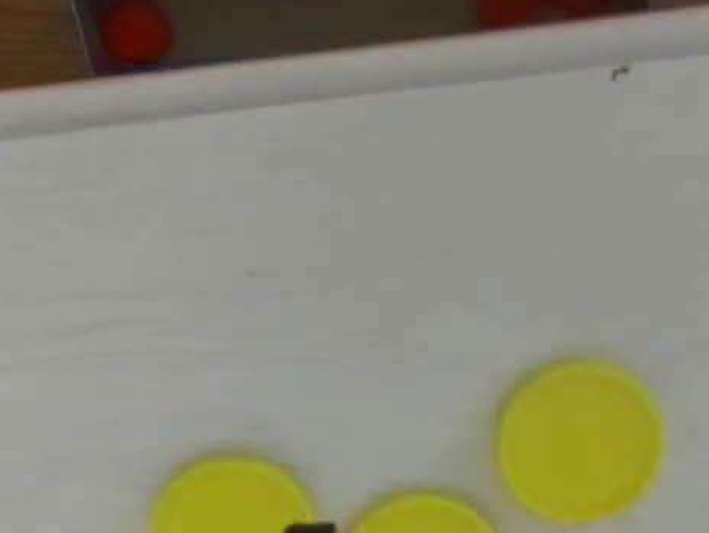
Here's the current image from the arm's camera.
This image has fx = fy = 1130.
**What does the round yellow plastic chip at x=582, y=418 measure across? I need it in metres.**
Approximately 0.032 metres.

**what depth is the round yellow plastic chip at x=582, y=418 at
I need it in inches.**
Approximately 8.5 inches.

